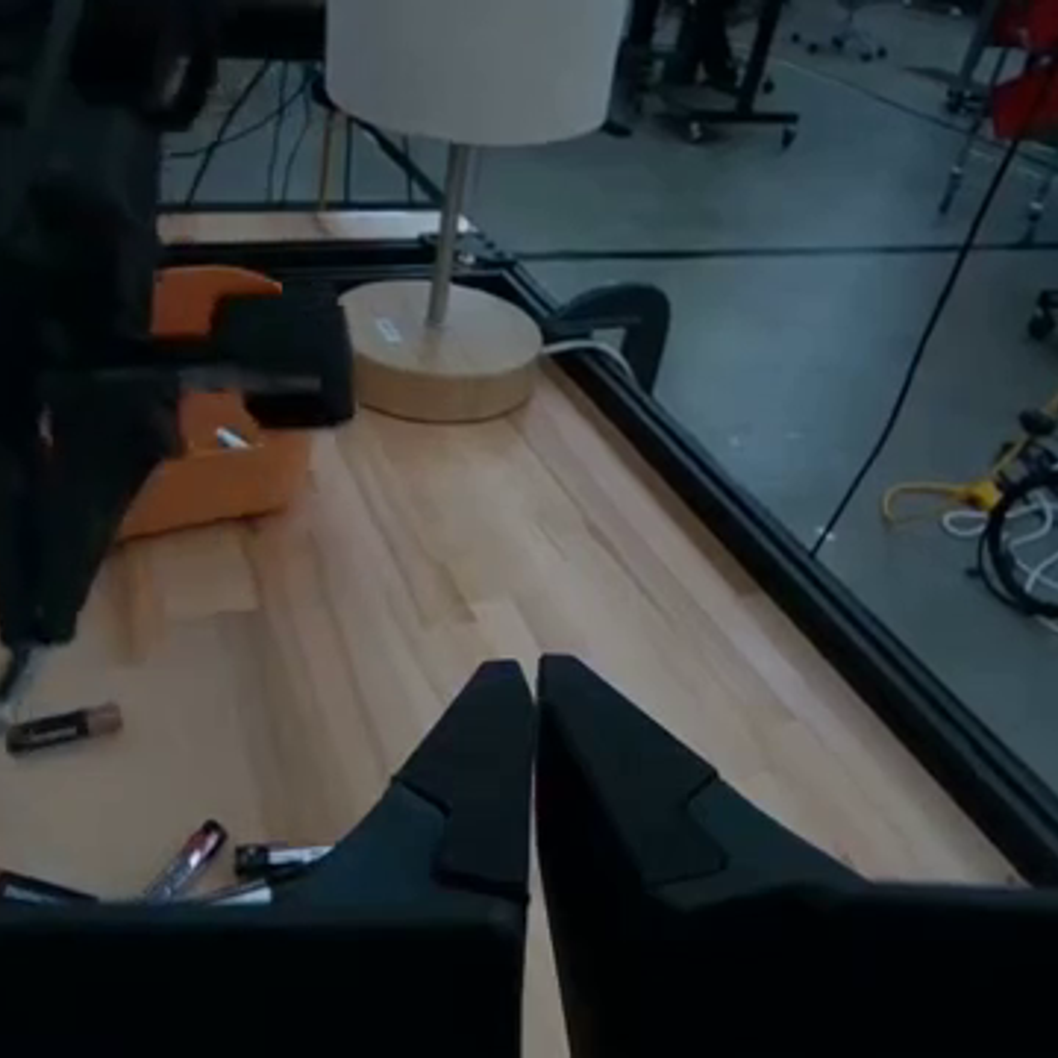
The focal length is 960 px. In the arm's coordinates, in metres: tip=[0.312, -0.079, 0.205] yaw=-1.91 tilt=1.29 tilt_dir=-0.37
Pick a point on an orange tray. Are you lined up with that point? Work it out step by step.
Orange tray: at (218, 483)
Going straight down, the gripper lands: below the image
Offset right in the image ~ -0.088 m
Offset up in the image ~ 0.302 m
Image right, in the arm's axes = (cos(yaw), sin(yaw)) = (cos(-1.91), sin(-1.91)) = (-0.333, -0.943)
Image up, in the arm's axes = (-sin(yaw), cos(yaw)) = (0.943, -0.333)
Move = offset right * image right + offset up * image up = -0.088 * (-0.333, -0.943) + 0.302 * (0.943, -0.333) = (0.314, -0.018) m
New position = tip + move = (0.312, -0.079) + (0.314, -0.018) = (0.626, -0.097) m
Length of the move = sqrt(0.314**2 + (-0.018)**2) = 0.315 m
Lined up (within 0.02 m)? 0.315 >= 0.02, so no
